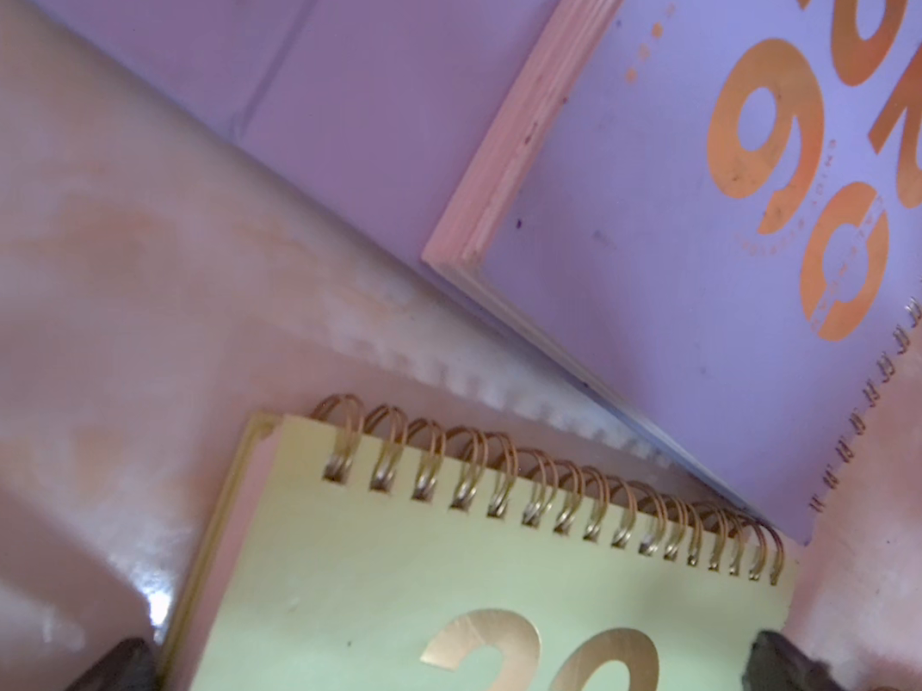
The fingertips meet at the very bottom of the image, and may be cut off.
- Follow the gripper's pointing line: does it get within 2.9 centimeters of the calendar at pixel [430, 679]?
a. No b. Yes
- b.
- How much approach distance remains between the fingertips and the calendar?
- 0.7 centimeters
